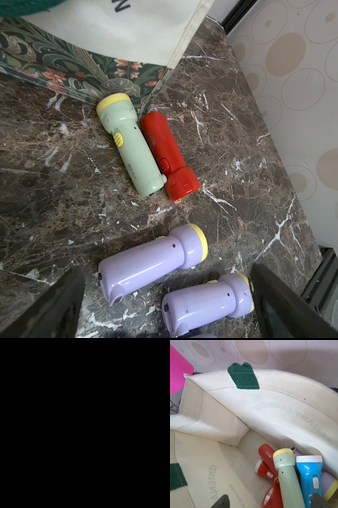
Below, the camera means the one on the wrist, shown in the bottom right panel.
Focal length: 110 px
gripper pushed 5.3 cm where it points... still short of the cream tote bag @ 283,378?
Yes
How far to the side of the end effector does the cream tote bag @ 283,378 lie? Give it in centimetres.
Around 1.5 cm right.
